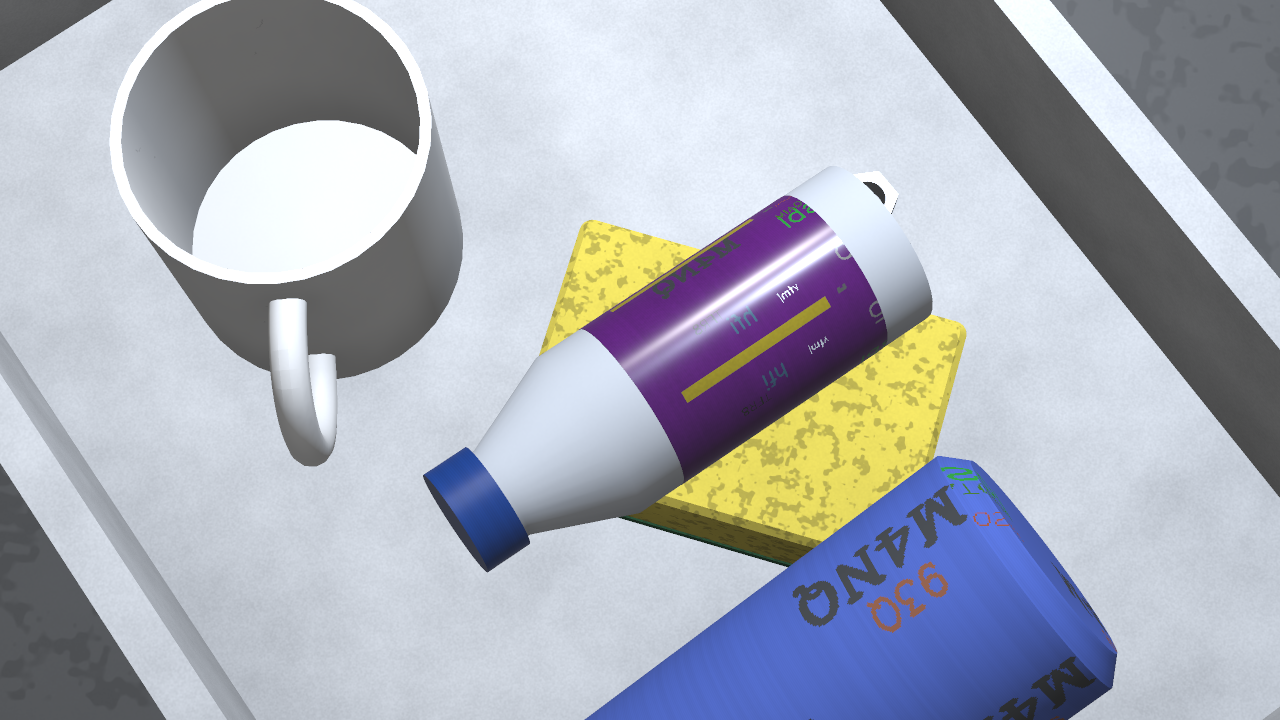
Measure the straight-line distance from the bottle located at (688, 368) to the spot at (1203, 150). Answer in inches. A rough figure will do. Answer: About 8 inches, straight-line.
Determine whether the bottle located at (688, 368) is positioned at a distance of less than 50 inches from the camera. Answer: Yes.
Compute the norm of the vector from the mug located at (292, 187) to the spot at (726, 110). Answer in inches. A rough figure will do. Answer: approx 5 inches
Estimate how far from the lens the mug located at (292, 187) is. Answer in inches. A rough figure will do. Answer: The mug located at (292, 187) sits about 26 inches away.
depth of the spot at (797, 273)
Answer in inches. A rough figure will do. Answer: It's roughly 22 inches from the lens.
